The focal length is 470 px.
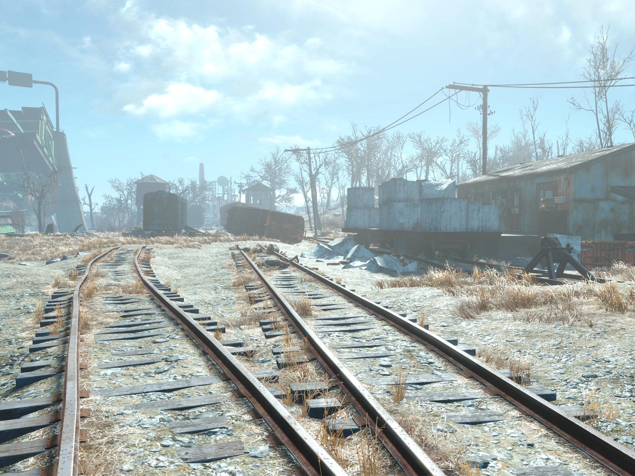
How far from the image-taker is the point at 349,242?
802 inches

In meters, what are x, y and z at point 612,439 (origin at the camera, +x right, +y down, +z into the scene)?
(1.74, 1.19, 2.65)

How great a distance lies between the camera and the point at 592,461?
255 centimetres

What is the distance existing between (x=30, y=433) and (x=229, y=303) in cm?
546

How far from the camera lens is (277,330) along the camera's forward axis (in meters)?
6.06

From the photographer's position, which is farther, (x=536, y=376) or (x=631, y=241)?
(x=631, y=241)

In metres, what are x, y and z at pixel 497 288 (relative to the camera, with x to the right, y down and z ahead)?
(3.21, 0.90, 8.18)

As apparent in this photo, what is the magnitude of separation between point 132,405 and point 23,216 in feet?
171

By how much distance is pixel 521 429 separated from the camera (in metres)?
3.03

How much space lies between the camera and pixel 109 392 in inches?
154

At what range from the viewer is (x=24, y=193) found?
251 ft

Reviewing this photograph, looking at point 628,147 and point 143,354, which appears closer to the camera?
point 143,354

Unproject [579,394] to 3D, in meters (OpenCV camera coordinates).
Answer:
(2.15, 1.29, 3.70)

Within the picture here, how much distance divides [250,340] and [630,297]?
5.56 metres

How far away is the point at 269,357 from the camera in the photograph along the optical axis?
499 cm

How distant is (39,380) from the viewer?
437cm

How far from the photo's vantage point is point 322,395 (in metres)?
3.65

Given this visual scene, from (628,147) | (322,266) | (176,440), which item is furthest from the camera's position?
(628,147)

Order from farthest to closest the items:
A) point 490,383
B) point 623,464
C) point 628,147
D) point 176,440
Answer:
point 628,147
point 490,383
point 176,440
point 623,464

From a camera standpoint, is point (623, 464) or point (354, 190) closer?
point (623, 464)

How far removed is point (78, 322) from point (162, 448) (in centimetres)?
395

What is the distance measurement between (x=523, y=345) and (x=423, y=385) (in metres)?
1.93

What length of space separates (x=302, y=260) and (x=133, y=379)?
13.1m
